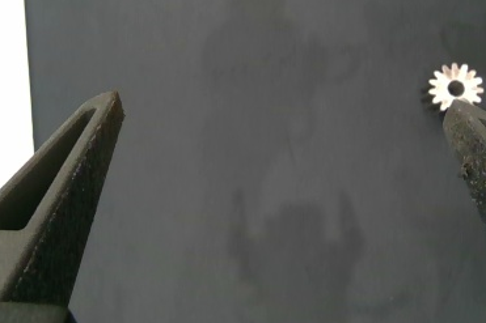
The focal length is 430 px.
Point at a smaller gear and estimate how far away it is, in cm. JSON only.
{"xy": [456, 84], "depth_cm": 41.4}
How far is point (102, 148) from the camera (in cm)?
11.0
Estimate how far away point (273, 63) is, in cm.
46.2
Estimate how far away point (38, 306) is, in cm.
6.5
